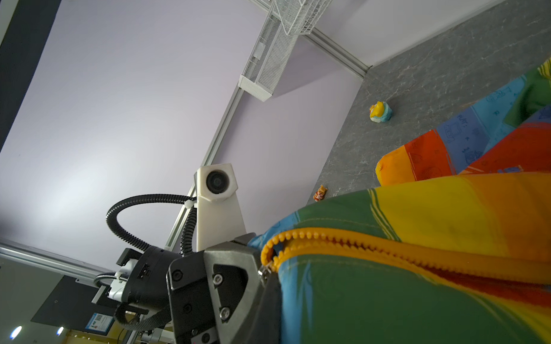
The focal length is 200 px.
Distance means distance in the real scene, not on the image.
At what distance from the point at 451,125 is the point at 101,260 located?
1004mm

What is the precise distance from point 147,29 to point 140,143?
0.335 metres

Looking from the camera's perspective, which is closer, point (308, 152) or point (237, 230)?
point (237, 230)

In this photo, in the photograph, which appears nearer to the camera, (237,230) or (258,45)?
(237,230)

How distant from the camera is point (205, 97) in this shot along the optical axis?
679mm

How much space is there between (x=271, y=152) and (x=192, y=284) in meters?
0.592

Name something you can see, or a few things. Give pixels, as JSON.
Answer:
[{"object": "orange zipper", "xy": [364, 243]}]

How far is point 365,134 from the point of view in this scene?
0.561m

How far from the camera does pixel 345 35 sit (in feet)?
2.152

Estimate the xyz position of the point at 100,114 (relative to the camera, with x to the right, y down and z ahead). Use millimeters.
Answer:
(-546, -169, 637)

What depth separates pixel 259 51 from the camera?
641 mm

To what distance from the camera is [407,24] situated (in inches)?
20.12

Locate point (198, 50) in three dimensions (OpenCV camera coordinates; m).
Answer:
(-0.250, -0.376, 0.659)

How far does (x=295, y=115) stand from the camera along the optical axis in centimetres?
72.9

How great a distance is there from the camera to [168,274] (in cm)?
15.8

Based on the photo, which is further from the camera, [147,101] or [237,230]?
[147,101]

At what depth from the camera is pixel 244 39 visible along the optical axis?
676mm

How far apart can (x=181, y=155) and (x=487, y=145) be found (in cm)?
74.0
